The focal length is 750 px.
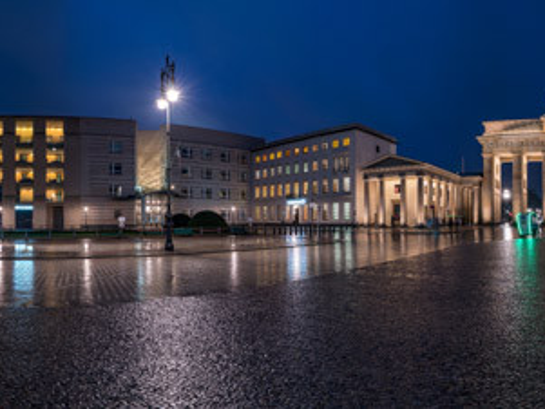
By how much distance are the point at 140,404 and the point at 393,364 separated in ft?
5.74

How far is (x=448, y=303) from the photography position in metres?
9.73

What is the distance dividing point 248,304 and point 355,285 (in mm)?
2757

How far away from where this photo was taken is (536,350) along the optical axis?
6.08 metres

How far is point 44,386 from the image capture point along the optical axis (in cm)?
605

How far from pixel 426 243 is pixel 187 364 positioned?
24.7m

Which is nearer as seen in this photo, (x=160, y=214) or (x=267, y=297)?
(x=267, y=297)

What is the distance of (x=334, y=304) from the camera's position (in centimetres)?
999

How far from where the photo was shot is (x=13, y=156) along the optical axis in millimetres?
91355

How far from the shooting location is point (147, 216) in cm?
8849

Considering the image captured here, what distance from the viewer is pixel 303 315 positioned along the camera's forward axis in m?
9.03

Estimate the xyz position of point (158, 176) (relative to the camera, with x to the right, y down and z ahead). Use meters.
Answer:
(-7.04, -2.01, 61.20)

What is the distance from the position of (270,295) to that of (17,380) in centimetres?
535

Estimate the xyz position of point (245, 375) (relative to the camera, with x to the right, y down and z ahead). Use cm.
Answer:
(-12, 122, 582)

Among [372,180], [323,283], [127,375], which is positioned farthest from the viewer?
[372,180]

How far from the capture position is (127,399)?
5.44 metres

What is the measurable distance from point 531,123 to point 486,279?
66.9 m

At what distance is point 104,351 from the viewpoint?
737cm

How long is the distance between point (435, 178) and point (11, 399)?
73697 mm

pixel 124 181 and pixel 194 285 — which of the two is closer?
pixel 194 285

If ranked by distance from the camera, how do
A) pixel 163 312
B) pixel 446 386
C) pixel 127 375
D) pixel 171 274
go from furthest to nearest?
pixel 171 274
pixel 163 312
pixel 127 375
pixel 446 386

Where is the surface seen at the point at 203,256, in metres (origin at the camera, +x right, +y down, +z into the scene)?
(-1.63, 1.52, 24.42)
